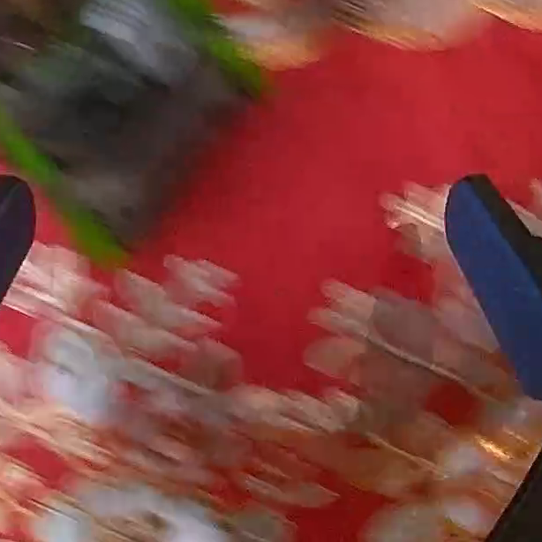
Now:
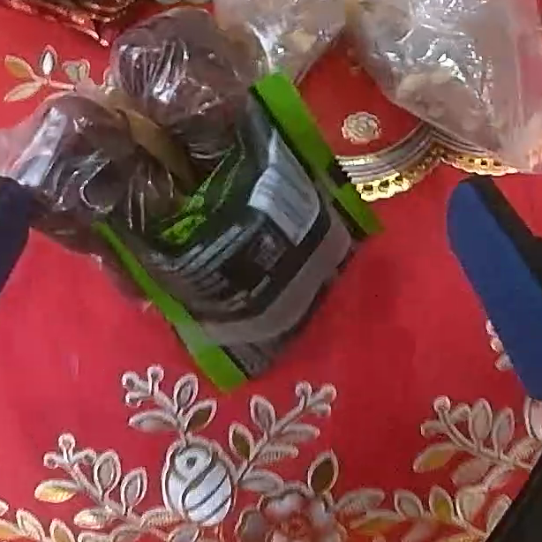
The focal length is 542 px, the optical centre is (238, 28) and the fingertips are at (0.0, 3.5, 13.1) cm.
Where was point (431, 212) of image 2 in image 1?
[328, 80]
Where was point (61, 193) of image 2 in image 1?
out of view
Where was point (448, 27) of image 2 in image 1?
out of view
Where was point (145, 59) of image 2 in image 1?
out of view
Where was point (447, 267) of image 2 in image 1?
[343, 135]
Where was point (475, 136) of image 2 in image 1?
out of view
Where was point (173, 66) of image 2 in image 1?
out of view
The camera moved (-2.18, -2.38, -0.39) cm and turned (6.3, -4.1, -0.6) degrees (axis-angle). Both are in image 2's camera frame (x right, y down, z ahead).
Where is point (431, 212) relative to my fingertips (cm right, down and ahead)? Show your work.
In image 1: (328, 80)
Lens distortion: too large to triangulate
Depth by eye ≈ 14.7 cm
Right of the camera ≈ 5.7 cm
Down from the camera ≈ 5.4 cm
Offset = (right, down, depth) - fingertips = (5.7, 5.4, 14.7) - (0.0, 3.5, 13.1) = (5.7, 1.9, 1.6) cm
Would closing now pinch that exact spot? no
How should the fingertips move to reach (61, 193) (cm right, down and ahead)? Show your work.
In image 1: out of view, so can't triangulate
Depth by eye ≈ 11.2 cm
Right of the camera ≈ -3.9 cm
Down from the camera ≈ 3.7 cm
Offset = (right, down, depth) - fingertips = (-3.9, 3.7, 11.2) - (0.0, 3.5, 13.1) = (-3.9, 0.2, -1.9) cm
Would closing now pinch that exact spot? maybe
